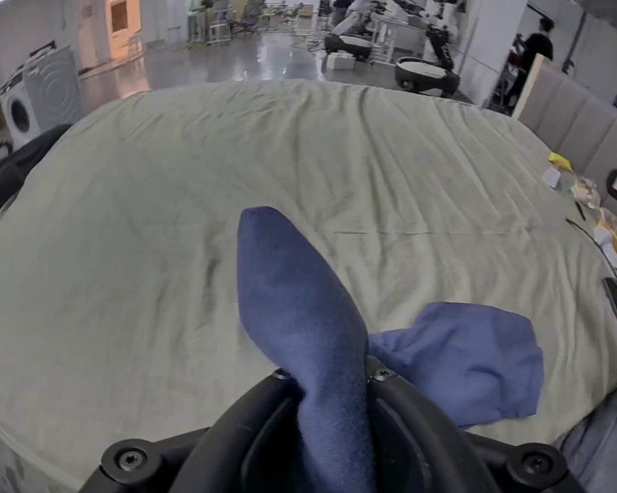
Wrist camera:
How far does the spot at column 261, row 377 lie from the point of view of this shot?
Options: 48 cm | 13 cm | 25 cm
25 cm

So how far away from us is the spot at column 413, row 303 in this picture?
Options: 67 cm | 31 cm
31 cm

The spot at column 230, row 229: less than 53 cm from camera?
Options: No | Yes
Yes

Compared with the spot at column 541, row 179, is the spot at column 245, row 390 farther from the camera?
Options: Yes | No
No

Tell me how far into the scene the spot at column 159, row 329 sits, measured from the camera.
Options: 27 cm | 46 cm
27 cm

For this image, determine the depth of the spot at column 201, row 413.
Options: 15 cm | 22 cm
22 cm

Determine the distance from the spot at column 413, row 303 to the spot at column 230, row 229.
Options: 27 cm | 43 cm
27 cm

